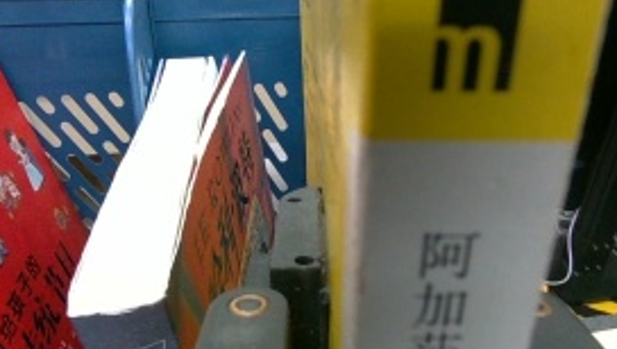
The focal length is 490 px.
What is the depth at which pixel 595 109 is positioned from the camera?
134.0 centimetres

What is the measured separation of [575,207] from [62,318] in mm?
1559

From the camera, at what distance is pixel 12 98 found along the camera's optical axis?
0.223m

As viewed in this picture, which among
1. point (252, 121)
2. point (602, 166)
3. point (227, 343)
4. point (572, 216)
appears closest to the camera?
point (227, 343)

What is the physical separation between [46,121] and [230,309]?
0.687ft

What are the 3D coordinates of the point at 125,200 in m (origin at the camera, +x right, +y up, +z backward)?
(-0.040, -0.006, -0.109)

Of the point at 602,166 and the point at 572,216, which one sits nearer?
the point at 602,166

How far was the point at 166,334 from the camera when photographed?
8.3 cm

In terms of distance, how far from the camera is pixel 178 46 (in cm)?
23.8

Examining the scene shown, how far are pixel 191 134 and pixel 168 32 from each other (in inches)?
4.35

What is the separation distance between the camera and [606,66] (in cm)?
127.7

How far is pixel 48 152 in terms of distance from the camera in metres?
0.247

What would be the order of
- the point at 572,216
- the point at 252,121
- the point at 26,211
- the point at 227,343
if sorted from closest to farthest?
the point at 227,343, the point at 26,211, the point at 252,121, the point at 572,216

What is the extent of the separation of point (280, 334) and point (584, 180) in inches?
62.32

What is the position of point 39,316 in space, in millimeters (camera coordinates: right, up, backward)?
(-104, -55, -189)

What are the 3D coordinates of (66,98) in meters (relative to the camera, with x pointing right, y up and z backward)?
(-0.116, 0.036, -0.237)

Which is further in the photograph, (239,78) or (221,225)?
(239,78)

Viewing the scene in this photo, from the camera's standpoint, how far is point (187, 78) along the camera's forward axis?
0.195 metres

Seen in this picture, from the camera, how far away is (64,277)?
22.1cm

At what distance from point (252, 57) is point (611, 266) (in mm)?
1542

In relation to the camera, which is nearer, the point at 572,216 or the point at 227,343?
the point at 227,343

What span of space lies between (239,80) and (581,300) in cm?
142.1

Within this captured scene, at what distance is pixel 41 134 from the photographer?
0.242 metres
